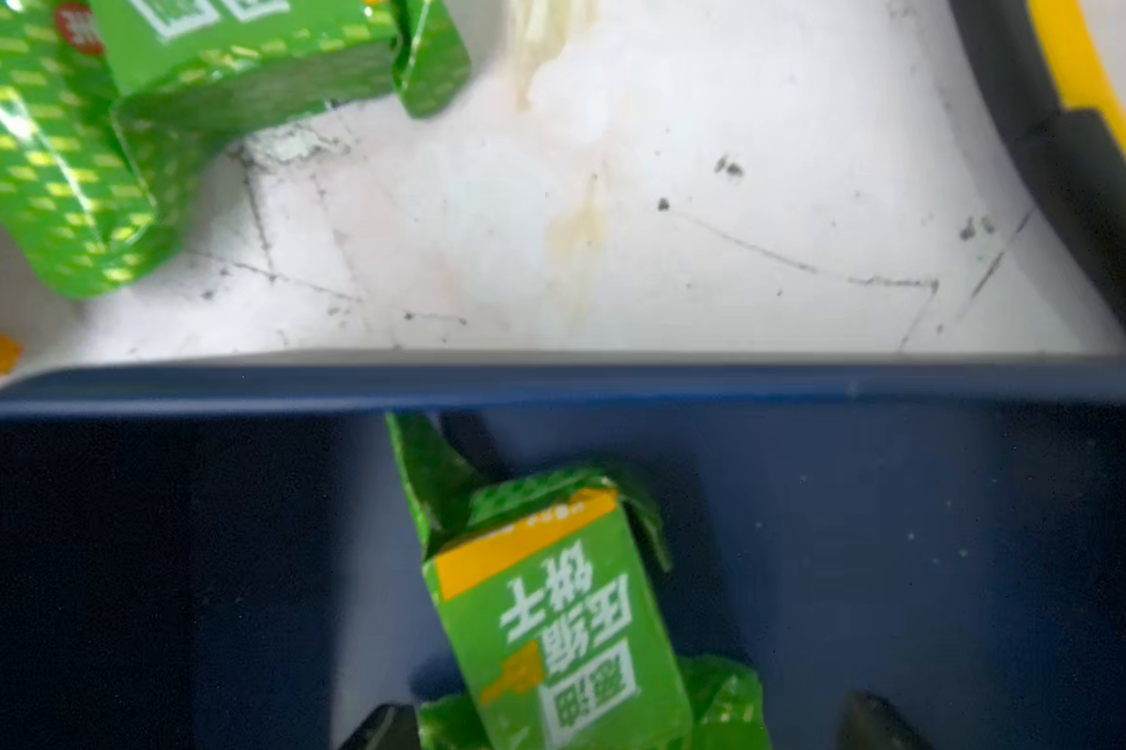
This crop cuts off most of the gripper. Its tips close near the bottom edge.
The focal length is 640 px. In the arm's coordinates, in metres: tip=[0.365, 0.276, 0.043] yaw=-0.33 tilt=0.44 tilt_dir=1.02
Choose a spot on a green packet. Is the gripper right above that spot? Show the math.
Green packet: pixel (597, 741)
Where the gripper would land: (622, 714)
Offset right in the image ≈ -0.004 m
Offset up in the image ≈ -0.004 m
Image right, in the arm's axes = (cos(yaw), sin(yaw)) = (cos(-0.33), sin(-0.33)) = (0.946, -0.324)
Image up, in the arm's axes = (-sin(yaw), cos(yaw)) = (0.324, 0.946)
Move = offset right × image right + offset up × image up = -0.004 × (0.946, -0.324) + (-0.004) × (0.324, 0.946) = (-0.005, -0.002) m
Goal = tip + move = (0.365, 0.276) + (-0.005, -0.002) = (0.360, 0.274) m
Distance to move = √((-0.005)² + (-0.002)²) = 0.005 m
Lined up (within 0.02 m)? 0.005 < 0.02, so yes
